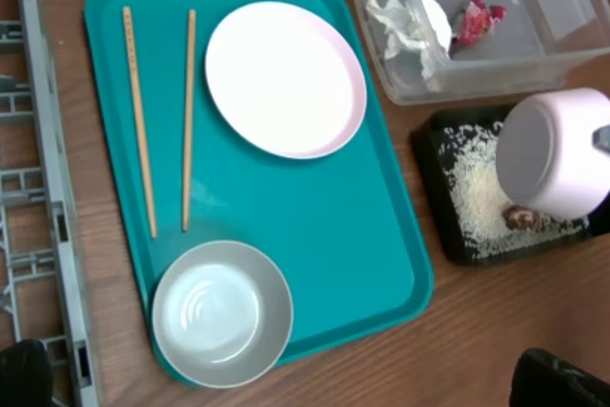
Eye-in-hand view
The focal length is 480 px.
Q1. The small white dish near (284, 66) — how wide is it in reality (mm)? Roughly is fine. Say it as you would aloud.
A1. one hundred eighty-five millimetres

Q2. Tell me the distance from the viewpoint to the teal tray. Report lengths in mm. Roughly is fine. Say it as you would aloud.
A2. five hundred thirteen millimetres

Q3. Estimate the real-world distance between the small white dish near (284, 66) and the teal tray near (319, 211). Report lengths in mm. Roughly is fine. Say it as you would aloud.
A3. one hundred sixty-eight millimetres

